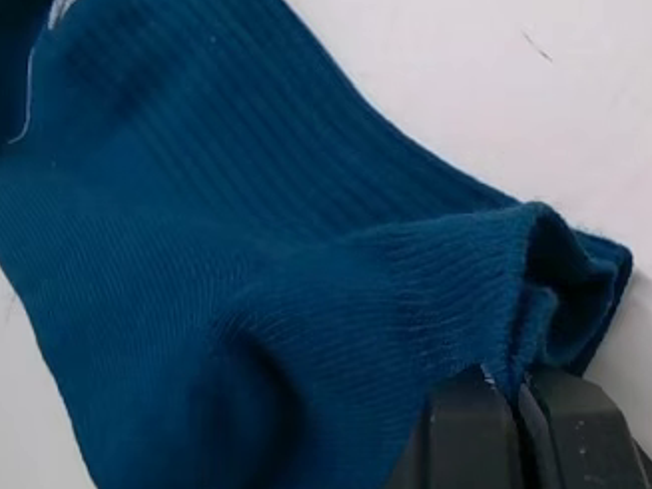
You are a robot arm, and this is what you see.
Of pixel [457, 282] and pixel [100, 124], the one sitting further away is pixel [100, 124].
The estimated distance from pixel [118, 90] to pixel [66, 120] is 17 mm.
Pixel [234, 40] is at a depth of 201 mm.
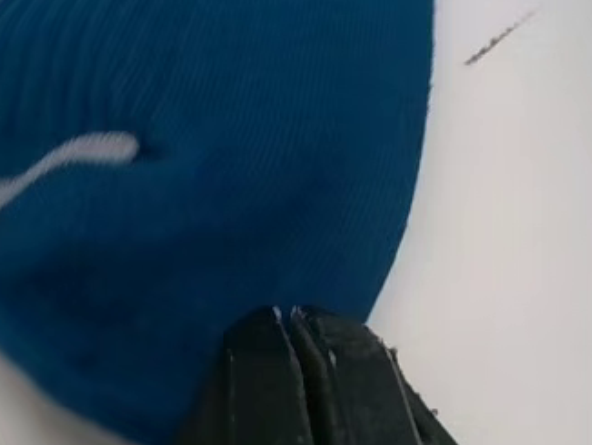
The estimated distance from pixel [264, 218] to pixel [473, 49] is 60 mm.
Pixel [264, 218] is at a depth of 104 mm.
